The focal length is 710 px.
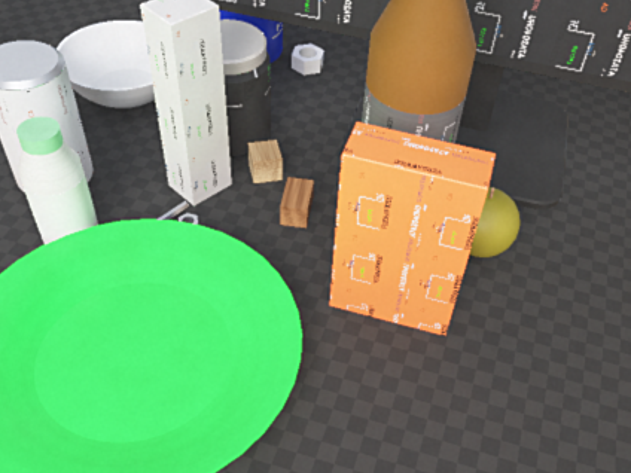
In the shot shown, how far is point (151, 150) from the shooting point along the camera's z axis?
2.309 ft

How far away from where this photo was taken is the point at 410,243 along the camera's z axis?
0.502m

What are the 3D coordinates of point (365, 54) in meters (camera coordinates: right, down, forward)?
(0.058, -0.211, 0.838)

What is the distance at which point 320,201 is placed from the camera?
0.664m

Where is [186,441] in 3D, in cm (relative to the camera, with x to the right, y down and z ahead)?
(-8.7, 13.9, 48.4)

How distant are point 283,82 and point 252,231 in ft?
0.747

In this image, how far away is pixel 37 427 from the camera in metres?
0.489

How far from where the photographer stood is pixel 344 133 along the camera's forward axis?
28.96 inches

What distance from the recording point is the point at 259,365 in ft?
1.719

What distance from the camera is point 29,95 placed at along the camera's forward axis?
1.876 feet

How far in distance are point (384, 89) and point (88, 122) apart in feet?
1.150

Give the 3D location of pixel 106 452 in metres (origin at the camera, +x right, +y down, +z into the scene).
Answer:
(-0.139, 0.144, 0.478)

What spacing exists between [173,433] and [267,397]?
0.068 meters

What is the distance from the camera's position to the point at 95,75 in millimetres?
773

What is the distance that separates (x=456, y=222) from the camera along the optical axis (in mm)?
475
